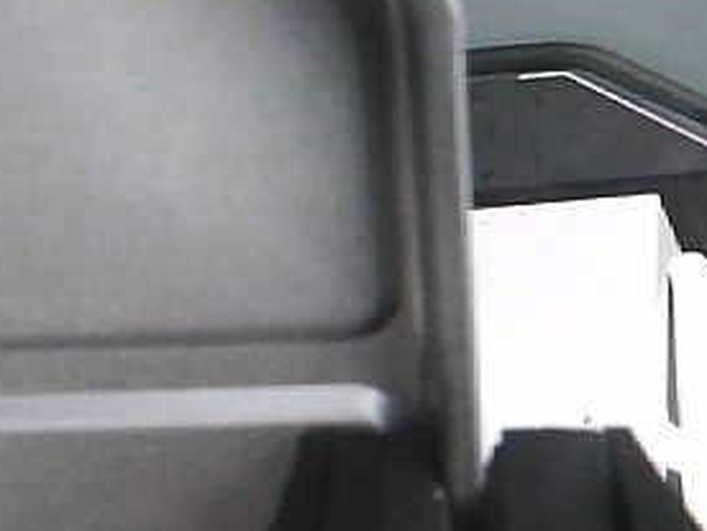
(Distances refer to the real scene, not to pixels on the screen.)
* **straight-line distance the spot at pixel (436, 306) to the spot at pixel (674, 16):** 86.3 centimetres
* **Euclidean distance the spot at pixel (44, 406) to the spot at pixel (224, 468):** 1.8 centimetres
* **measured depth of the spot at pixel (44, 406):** 12.6 centimetres
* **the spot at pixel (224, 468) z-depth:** 12.4 centimetres
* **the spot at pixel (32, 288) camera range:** 12.4 centimetres
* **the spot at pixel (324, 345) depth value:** 12.3 centimetres
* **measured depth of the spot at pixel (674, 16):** 92.4 centimetres
